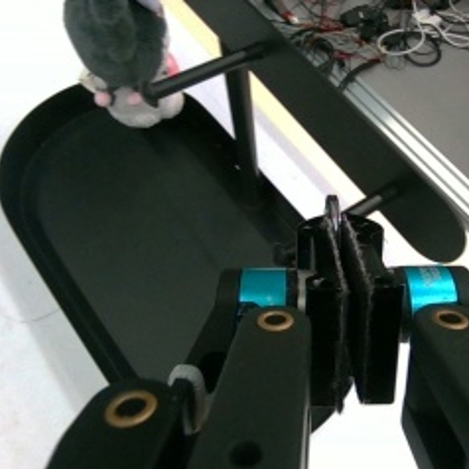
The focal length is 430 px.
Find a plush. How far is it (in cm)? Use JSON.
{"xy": [115, 28], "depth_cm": 20.4}
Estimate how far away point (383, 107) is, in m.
1.20
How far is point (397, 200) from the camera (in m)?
0.12
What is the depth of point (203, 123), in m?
0.33
